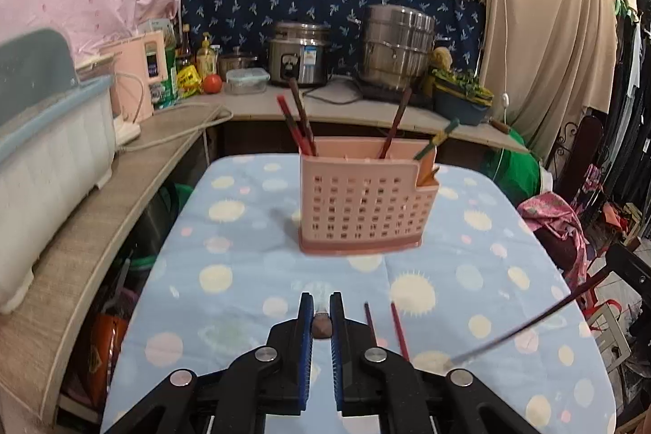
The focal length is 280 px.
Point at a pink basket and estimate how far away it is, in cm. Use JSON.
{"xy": [364, 205], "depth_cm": 33.5}
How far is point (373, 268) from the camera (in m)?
0.37
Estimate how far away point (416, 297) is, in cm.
33.4
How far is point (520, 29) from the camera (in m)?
0.78
